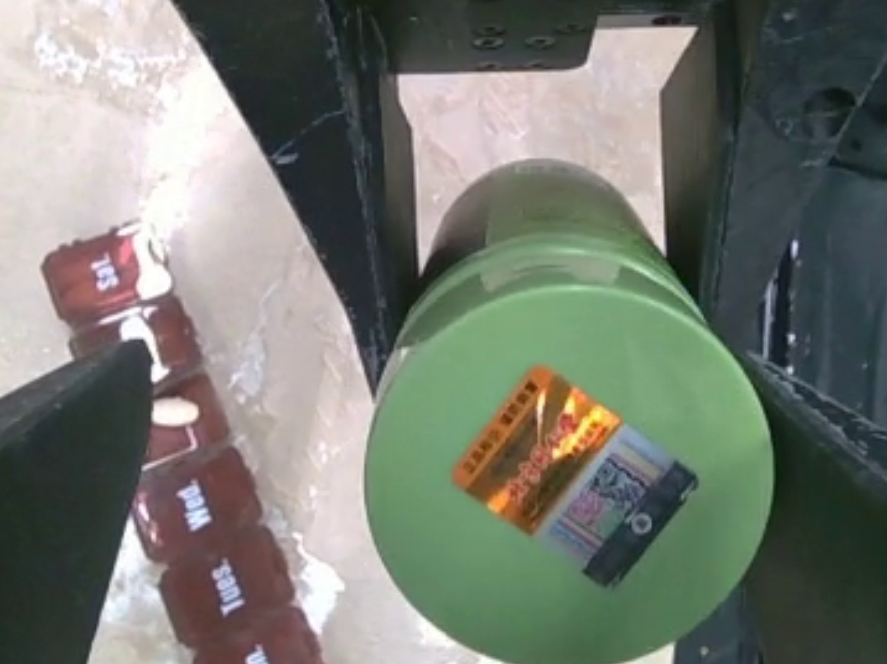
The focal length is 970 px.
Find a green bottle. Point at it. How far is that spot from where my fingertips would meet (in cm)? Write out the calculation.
Where the fingertips would meet: pixel (428, 373), depth ~ 14.8 cm
Green bottle: pixel (573, 459), depth ~ 11.6 cm
Forward = object depth - fingertip depth = 11.6 - 14.8 = -3.2 cm
Right of the fingertips ~ 1.9 cm
Down from the fingertips ~ 0.5 cm
Distance = sqrt(forward**2 + right**2 + down**2) = sqrt((-3.2)**2 + 1.9**2 + 0.5**2) = 3.8 cm
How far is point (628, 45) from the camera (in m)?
0.452
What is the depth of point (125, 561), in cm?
33.0
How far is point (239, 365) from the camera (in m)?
0.360
